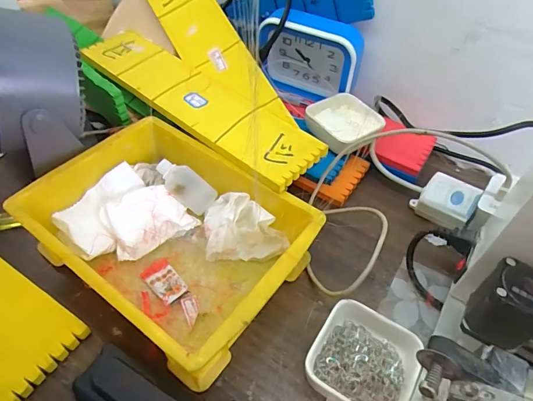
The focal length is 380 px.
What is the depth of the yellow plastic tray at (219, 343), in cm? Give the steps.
Opposite edges: (16, 192), (219, 375)
Actual size ≈ 26.8 cm
Apparent size = sqrt((219 - 16)^2 + (375 - 192)^2) = 273 px
Distance = focal length * actual size / apparent size = 380 * 26.8 / 273 = 37.3 cm
